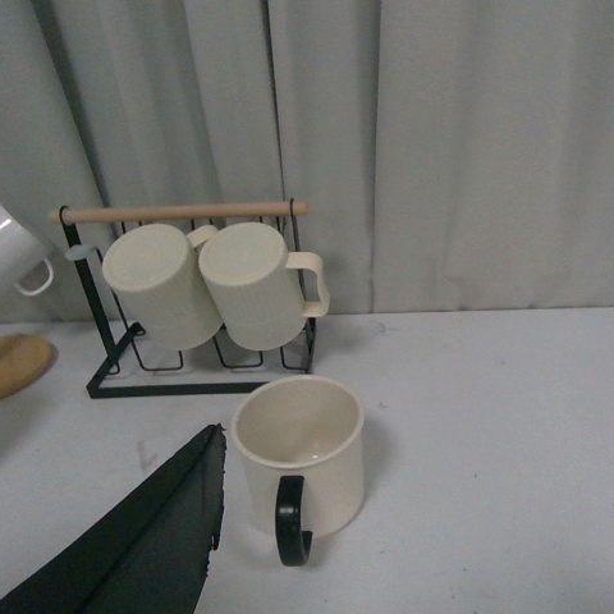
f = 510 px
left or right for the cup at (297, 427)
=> Left.
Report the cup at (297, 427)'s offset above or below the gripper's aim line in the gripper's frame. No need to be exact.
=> Down by 224 millimeters.
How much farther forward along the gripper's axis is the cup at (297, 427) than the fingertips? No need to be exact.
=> Approx. 242 millimeters.
